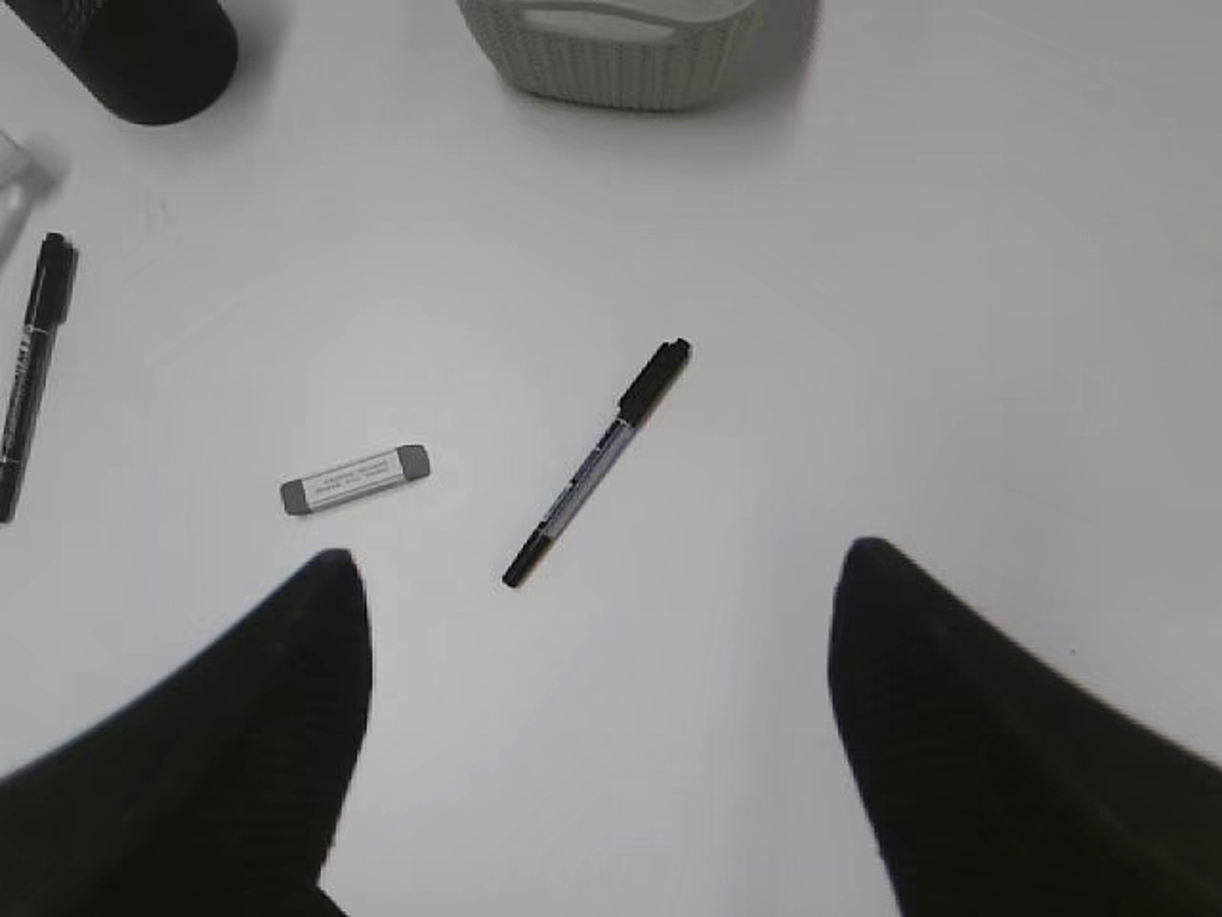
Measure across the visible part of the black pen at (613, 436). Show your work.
Actual span ≈ 13.7 cm
Endpoints: (508, 586), (682, 339)
Apparent span = √((682 − 508)² + (586 − 339)²) = 302 px
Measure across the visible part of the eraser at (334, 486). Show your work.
Actual span ≈ 6.6 cm
Endpoints: (283, 503), (427, 457)
Apparent span = √((427 − 283)² + (503 − 457)²) = 151 px
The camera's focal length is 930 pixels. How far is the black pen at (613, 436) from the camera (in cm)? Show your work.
Depth = focal length × actual span ÷ apparent span = 930 × 13.7 ÷ 302 = 42.2 cm
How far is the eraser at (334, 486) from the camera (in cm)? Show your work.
Depth = focal length × actual span ÷ apparent span = 930 × 6.6 ÷ 151 = 40.6 cm
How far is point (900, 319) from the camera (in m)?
0.445
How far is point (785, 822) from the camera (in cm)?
39.3
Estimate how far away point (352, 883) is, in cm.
39.1
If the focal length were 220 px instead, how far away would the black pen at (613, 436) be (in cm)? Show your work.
Depth = focal length × actual span ÷ apparent span = 220 × 13.7 ÷ 302 = 10.0 cm
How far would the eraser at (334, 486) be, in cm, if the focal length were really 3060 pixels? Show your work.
Depth = focal length × actual span ÷ apparent span = 3060 × 6.6 ÷ 151 = 133.7 cm
